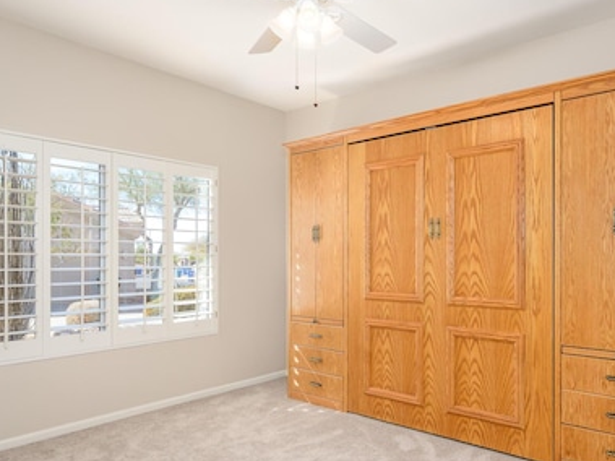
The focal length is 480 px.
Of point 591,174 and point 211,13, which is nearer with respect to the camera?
point 591,174

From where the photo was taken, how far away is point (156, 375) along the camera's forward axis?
13.2 feet

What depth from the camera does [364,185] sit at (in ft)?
12.0

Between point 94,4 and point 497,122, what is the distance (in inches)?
99.2

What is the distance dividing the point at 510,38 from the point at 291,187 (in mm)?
2054

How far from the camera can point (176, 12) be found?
3.24 meters

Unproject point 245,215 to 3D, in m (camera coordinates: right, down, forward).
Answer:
(-0.56, -0.13, 4.76)

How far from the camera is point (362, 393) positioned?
141 inches

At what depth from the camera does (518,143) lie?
2.83 m

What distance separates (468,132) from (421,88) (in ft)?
3.57

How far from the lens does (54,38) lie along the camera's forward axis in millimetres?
3696

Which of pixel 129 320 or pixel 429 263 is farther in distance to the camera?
pixel 129 320

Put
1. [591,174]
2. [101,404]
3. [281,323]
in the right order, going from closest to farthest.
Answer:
[591,174] → [101,404] → [281,323]

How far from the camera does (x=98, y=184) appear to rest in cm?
380

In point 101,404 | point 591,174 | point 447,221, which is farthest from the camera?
point 101,404

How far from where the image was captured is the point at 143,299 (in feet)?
13.2

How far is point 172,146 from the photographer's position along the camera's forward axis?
4287 millimetres

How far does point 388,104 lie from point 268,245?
70.2 inches

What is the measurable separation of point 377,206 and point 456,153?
724 millimetres

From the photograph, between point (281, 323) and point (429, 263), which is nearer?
point (429, 263)

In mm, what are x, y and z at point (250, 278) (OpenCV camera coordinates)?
(-522, 472, 4755)

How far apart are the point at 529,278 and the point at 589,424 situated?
867 millimetres

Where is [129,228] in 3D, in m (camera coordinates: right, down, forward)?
(-1.34, 0.00, 3.96)
